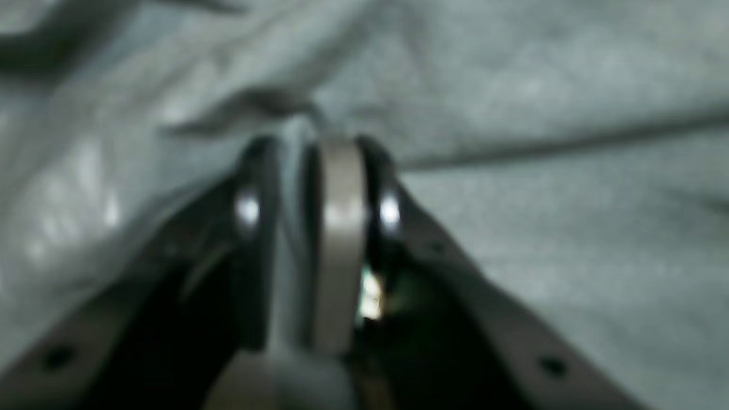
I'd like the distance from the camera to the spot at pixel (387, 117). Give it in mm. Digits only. 116
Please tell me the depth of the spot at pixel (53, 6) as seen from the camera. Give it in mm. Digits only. 106
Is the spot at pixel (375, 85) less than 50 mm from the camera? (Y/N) N
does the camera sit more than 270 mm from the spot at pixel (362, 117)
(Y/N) N
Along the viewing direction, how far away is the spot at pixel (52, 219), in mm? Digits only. 113
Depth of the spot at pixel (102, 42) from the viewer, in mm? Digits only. 114
